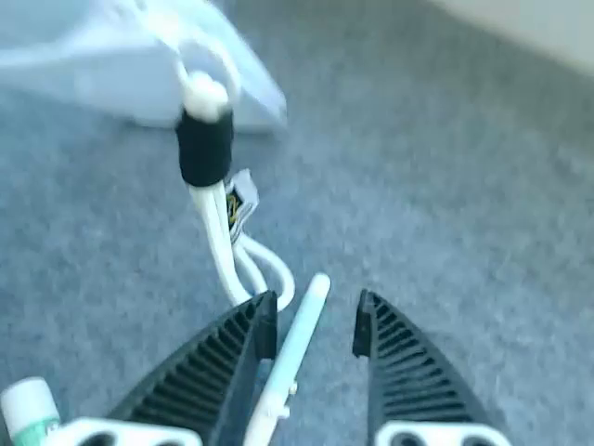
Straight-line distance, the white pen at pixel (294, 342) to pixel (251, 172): 5.0 inches.
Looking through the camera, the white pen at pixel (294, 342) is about 8.6 inches away.
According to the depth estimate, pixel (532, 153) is 12.4 inches from the camera.
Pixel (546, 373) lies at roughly 8.5 inches from the camera.
